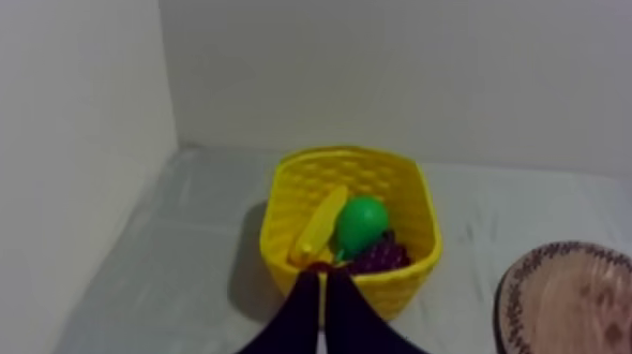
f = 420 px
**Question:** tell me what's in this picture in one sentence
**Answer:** a yellow basket holding some toy fruit sits on a pale surface by white walls, with a round patterned-rim item at the right edge and a dark gripper at the bottom.

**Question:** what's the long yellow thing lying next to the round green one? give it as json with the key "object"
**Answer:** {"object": "toy banana"}

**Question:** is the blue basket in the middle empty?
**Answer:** it's yellow, and not empty

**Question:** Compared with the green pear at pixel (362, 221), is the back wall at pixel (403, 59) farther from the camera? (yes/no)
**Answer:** Yes.

